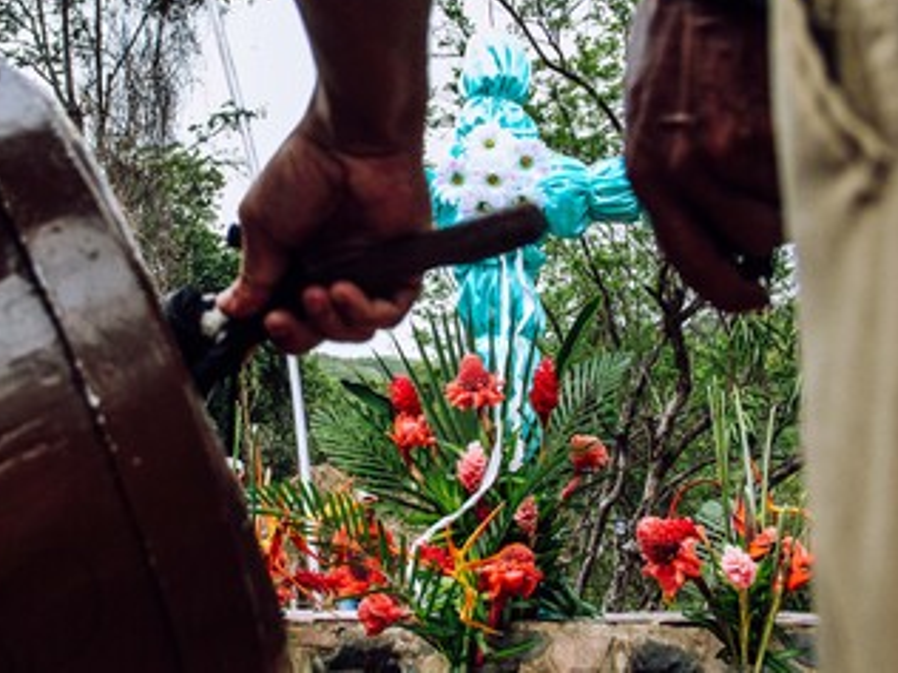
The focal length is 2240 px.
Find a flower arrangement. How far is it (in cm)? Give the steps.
Position in the image: (493, 171)
Endpoints: (436, 188), (549, 154)
Size in the image = √((549 - 436)² + (188 - 154)²) = 118 px
Physical size ≈ 24.7 cm
Depth = focal length · physical size / size in the image = 2240 · 24.7 / 118 = 468.9 cm
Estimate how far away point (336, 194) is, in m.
2.031
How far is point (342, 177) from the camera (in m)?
2.031
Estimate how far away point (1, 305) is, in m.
1.772
